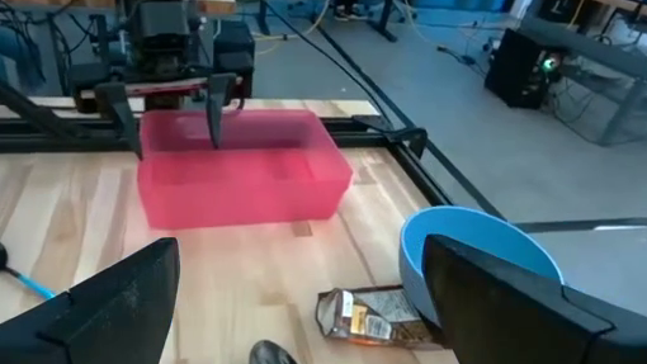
Is the gripper located left or right of the bowl @ [487, 228] in the camera view? -> left
In the photo, is the bowl @ [487, 228] right or left of the snack packet? -> right
The bowl @ [487, 228] doesn't move. Which direction in the frame, up or down, does the snack packet have to travel to reach it? -> up
